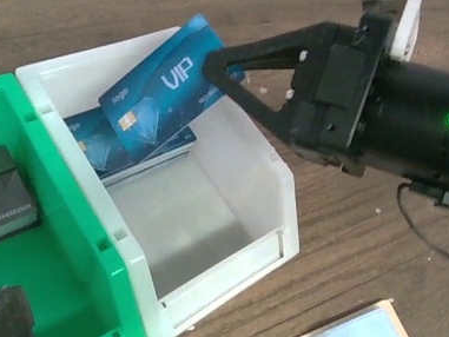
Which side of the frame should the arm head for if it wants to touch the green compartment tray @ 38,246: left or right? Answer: left
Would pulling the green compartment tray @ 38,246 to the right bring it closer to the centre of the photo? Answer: yes
